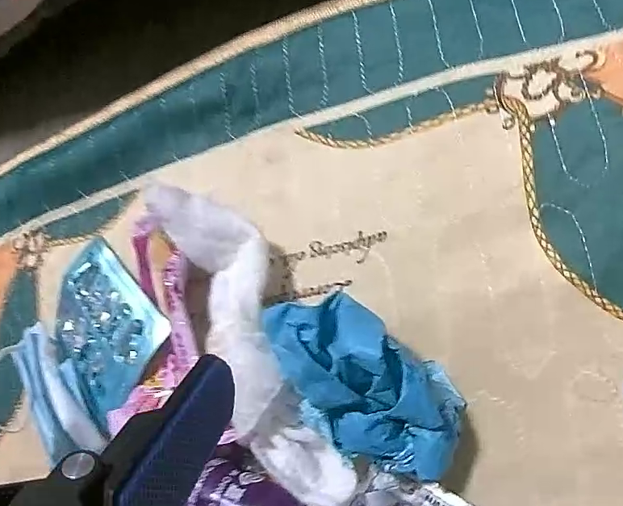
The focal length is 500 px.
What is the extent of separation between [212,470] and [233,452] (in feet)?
0.043

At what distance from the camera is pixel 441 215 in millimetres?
189

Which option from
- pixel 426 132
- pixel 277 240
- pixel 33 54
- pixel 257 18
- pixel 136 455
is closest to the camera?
pixel 136 455

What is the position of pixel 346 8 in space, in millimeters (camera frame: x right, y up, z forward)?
(13, 124, 232)

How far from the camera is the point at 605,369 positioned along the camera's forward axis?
148 mm

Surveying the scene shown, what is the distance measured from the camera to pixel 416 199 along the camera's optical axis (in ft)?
0.640

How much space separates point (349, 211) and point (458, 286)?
5.6 cm

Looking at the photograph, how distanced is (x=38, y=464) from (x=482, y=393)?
27.0 cm

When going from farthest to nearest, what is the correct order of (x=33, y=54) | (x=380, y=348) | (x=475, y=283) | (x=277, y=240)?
(x=33, y=54), (x=277, y=240), (x=475, y=283), (x=380, y=348)

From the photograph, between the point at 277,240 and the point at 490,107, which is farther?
the point at 277,240

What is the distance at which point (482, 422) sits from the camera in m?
0.164

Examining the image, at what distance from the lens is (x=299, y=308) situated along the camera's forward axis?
16.4cm

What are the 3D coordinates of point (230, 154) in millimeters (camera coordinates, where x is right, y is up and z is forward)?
(-42, 48, 244)

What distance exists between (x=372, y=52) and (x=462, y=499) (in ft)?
0.645

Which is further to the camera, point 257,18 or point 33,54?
point 33,54

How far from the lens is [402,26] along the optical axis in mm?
217

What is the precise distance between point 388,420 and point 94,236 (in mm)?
204

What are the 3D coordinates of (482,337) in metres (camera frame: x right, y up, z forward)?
(0.061, -0.032, 0.171)

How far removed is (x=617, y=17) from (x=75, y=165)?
1.023 ft

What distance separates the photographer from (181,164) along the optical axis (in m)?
0.257

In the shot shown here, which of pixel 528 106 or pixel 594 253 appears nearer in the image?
pixel 594 253

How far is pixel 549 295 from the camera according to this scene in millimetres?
164

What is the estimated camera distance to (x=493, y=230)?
178mm
